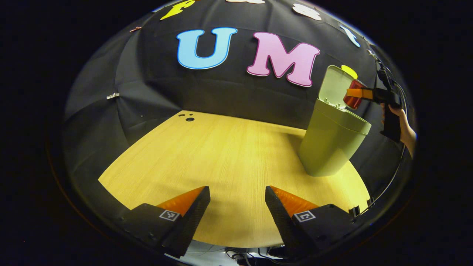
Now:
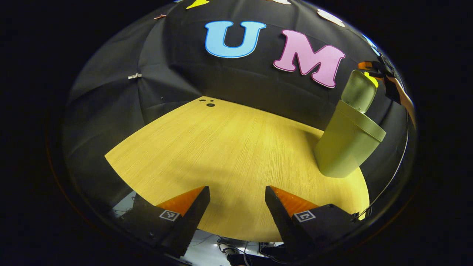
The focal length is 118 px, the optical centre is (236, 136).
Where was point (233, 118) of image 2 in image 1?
[214, 129]
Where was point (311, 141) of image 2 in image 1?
[294, 142]
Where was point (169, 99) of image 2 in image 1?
[149, 117]
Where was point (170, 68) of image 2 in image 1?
[147, 84]
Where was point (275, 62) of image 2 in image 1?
[249, 68]
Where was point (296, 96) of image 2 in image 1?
[273, 100]
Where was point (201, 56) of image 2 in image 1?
[174, 69]
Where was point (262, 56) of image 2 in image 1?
[236, 63]
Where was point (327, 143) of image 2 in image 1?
[311, 142]
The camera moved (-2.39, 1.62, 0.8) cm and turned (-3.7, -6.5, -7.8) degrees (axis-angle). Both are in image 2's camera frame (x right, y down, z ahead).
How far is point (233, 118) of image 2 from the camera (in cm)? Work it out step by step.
Match in image 1: (214, 129)
Lens distortion: small
With the camera's turn undone = (214, 129) rotated by (3.7, 6.5, 7.8) degrees = (229, 119)
Shift in x = 229 − 233 = -4 px, too small to triangulate
Depth ≈ 59.9 cm
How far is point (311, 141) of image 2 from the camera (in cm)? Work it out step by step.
Match in image 1: (294, 142)
Lens distortion: too large to triangulate
Depth ≈ 54.8 cm
